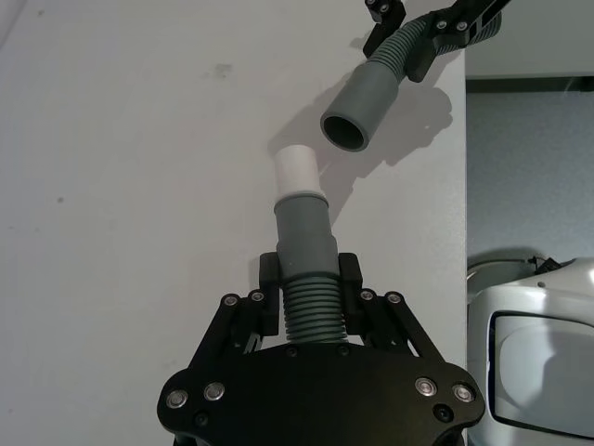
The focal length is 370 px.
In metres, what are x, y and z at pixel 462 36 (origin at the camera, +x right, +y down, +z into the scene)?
(0.084, -0.094, 0.182)

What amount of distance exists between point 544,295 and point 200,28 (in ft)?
1.759

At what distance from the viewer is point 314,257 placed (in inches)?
5.72

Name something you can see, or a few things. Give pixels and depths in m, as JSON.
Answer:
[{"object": "pipe", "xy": [315, 311], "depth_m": 0.138}]

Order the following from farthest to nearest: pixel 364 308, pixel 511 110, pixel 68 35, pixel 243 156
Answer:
pixel 511 110 > pixel 68 35 > pixel 243 156 > pixel 364 308

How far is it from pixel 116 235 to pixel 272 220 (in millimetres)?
113

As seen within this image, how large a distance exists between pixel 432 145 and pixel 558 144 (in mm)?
1072

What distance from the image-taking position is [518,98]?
1180 mm

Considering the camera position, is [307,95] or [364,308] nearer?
[364,308]

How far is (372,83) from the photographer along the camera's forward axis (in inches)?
7.21

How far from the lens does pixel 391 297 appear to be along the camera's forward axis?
13.8 centimetres

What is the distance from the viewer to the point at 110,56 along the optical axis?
36.3 cm

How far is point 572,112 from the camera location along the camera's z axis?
3.734 feet

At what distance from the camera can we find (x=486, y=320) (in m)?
0.484

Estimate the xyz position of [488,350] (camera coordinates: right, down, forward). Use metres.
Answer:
(0.240, 0.157, 0.451)

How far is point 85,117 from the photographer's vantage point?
0.323 metres

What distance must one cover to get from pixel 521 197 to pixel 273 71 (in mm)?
941

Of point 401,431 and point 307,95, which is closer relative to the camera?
point 401,431
